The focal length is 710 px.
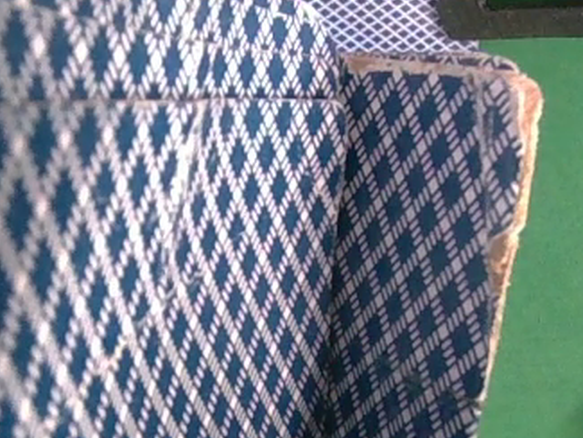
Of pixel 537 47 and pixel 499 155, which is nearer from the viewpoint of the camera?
pixel 499 155

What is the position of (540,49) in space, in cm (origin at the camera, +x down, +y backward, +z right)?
(-6.3, -26.8, 9.2)

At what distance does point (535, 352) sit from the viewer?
0.864 feet

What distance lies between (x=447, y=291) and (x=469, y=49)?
20.8 cm

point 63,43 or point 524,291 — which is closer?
point 63,43

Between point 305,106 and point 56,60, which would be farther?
point 305,106

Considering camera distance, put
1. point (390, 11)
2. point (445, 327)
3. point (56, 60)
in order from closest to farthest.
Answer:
point (56, 60), point (445, 327), point (390, 11)

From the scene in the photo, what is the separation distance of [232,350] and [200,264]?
0.010 m

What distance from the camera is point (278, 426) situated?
7.3 centimetres

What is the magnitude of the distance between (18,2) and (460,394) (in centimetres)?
5.1

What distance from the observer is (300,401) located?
76mm

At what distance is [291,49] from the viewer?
6.7cm

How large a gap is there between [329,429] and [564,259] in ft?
0.692

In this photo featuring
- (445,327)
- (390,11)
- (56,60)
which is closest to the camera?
(56,60)

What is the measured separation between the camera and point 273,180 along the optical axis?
6.7cm

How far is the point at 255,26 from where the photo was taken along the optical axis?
0.062 m

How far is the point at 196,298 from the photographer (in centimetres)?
6.0

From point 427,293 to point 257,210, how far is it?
0.019 metres

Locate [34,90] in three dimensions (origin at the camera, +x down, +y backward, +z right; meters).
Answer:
(-0.008, -0.044, -0.016)

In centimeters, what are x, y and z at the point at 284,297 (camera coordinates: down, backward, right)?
(0.8, -7.1, -0.1)

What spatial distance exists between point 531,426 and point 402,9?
158mm

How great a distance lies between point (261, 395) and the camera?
0.230 feet

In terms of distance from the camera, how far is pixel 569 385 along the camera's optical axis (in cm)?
26.6
